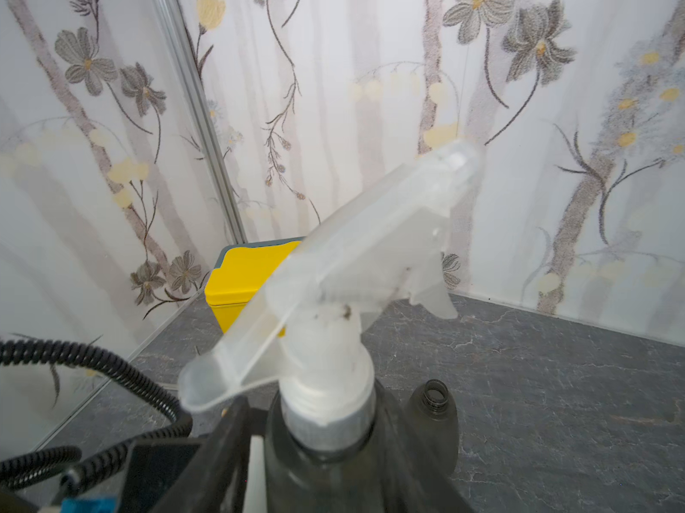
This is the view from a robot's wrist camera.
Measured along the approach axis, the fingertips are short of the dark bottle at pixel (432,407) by 166 mm.
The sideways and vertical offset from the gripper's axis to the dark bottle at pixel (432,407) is 143 mm right and 218 mm down.
